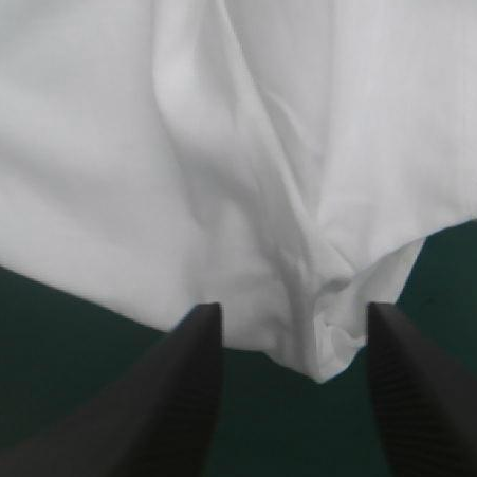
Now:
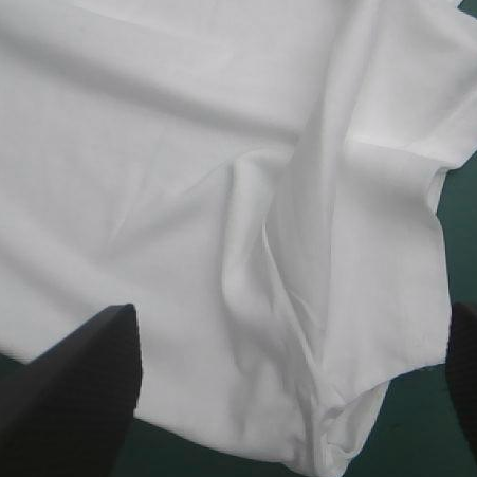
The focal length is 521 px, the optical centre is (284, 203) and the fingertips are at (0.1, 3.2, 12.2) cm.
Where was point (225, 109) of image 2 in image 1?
out of view
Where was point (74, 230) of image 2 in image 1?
out of view
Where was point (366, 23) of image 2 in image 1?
out of view
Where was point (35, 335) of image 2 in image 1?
out of view
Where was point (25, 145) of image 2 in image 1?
out of view
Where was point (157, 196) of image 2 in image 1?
out of view
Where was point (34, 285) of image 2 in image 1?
out of view
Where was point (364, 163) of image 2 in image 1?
out of view
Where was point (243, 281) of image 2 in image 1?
[189, 79]
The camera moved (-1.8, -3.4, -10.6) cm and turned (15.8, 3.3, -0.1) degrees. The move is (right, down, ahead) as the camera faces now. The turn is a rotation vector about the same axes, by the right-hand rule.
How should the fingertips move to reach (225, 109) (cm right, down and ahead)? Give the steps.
In image 1: out of view, so can't triangulate
Estimated depth: about 28.1 cm
Right of the camera = (x - centre x) * depth / focal length = (225 - 284) * 28.1 / 521 = -3.2 cm
Down from the camera = (y - centre y) * depth / focal length = (109 - 203) * 28.1 / 521 = -5.1 cm
From the fingertips = (right, down, depth) - fingertips = (-3.2, -5.1, 28.1) - (0.1, 3.2, 12.2) = (-3.3, -8.3, 15.9) cm
Would the fingertips close on that exact spot? no
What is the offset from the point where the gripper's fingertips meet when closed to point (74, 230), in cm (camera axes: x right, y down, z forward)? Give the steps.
In image 1: out of view, so can't triangulate
Estimated depth: about 29.4 cm
Right of the camera = (x - centre x) * depth / focal length = (74 - 284) * 29.4 / 521 = -11.9 cm
Down from the camera = (y - centre y) * depth / focal length = (230 - 203) * 29.4 / 521 = 1.5 cm
From the fingertips = (right, down, depth) - fingertips = (-11.9, 1.5, 29.4) - (0.1, 3.2, 12.2) = (-12.0, -1.7, 17.2) cm
Would the fingertips close on that exact spot? no
